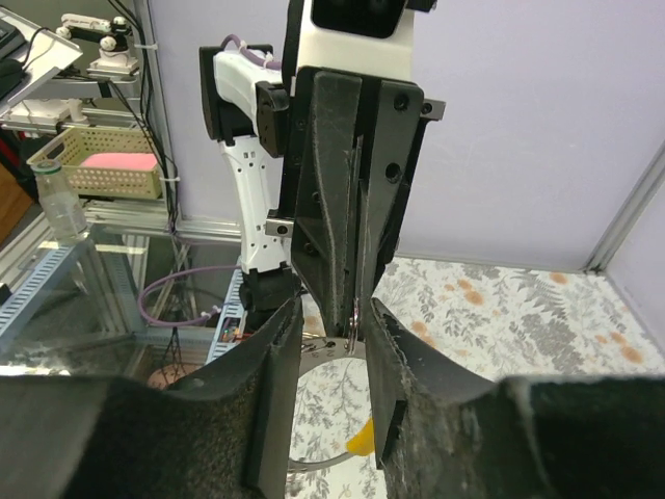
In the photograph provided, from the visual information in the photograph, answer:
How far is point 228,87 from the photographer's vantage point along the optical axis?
47.7 cm

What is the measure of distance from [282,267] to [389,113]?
0.467 meters

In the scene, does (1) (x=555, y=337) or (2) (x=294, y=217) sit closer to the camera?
(2) (x=294, y=217)

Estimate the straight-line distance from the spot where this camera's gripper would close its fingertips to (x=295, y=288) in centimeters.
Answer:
49.7

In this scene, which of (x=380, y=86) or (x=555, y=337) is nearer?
(x=380, y=86)

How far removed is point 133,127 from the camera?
1.182 m

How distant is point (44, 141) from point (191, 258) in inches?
29.33

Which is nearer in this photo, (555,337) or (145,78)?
(145,78)

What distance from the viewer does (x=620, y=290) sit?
91.0 cm

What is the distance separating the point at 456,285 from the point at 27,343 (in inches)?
31.01

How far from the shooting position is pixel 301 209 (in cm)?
21.6

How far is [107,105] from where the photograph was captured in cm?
128.4

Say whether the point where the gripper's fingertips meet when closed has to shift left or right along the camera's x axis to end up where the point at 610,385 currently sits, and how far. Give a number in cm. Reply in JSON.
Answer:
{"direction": "right", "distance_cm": 2.4}

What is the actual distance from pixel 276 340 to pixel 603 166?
962 millimetres

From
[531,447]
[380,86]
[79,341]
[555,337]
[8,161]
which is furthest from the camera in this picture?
[8,161]

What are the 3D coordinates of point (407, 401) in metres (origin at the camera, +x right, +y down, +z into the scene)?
(0.012, 0.024, 0.065)

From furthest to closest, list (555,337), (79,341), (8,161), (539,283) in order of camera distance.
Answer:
(8,161), (539,283), (555,337), (79,341)

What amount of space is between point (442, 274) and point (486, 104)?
354mm

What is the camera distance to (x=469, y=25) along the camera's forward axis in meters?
0.689

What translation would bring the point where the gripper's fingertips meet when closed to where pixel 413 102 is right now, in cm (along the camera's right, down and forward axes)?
(3.6, -8.9, 3.8)

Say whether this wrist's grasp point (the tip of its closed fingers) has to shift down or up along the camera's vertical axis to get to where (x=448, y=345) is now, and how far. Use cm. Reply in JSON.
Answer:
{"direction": "down", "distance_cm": 14.7}

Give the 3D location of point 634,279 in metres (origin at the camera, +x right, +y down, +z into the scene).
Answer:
(0.660, 0.055, 0.890)

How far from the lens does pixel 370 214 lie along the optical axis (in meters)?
0.183

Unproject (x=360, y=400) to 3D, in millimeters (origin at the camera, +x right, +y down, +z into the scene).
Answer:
(37, 228, 631)

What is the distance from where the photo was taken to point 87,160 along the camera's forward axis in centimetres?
104.1

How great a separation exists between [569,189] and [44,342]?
1.049 meters

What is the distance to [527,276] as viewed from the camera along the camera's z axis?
913 millimetres
